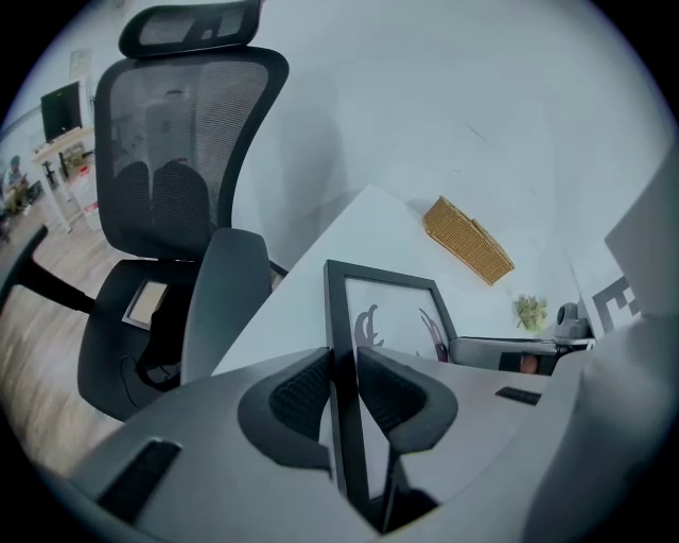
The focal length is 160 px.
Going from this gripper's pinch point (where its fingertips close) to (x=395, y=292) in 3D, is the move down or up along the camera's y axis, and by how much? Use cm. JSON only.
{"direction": "up", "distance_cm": 3.2}

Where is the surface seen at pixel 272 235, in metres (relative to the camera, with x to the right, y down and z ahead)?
(-0.360, -0.181, 0.786)

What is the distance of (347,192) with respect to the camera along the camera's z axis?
1.737 feet

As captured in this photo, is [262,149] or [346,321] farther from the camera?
[262,149]

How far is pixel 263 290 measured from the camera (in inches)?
6.12

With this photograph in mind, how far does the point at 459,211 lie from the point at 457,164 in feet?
0.46

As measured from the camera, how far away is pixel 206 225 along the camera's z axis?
0.31m

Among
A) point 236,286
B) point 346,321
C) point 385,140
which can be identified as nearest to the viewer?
point 346,321

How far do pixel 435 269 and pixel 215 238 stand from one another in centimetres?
34.6

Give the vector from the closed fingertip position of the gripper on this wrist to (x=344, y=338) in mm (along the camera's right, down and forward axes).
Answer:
(-6, -1, 7)

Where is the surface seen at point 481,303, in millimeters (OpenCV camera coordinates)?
(302, 72, 277)

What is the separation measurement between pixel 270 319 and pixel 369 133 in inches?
21.54

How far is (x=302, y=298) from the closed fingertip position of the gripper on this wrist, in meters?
0.05

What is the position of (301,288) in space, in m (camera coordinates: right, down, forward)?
(-0.034, 0.016, 0.134)

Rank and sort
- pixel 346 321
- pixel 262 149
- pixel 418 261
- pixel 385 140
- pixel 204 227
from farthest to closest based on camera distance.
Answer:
pixel 262 149 > pixel 385 140 > pixel 204 227 > pixel 418 261 > pixel 346 321

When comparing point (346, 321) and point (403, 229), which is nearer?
point (346, 321)

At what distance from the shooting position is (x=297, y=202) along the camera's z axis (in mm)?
619

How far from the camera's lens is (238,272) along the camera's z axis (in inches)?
6.13

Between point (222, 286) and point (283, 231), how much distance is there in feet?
2.16

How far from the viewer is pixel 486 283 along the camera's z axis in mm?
380

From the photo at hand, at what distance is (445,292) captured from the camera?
0.23m

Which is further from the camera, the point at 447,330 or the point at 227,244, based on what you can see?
the point at 227,244

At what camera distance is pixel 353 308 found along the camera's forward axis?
0.13m

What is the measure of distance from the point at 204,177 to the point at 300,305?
1.256ft

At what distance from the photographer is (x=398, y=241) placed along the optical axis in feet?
0.89

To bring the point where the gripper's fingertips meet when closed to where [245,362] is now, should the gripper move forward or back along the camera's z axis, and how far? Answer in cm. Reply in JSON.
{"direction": "back", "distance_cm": 2.5}

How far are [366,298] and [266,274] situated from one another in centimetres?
11.2
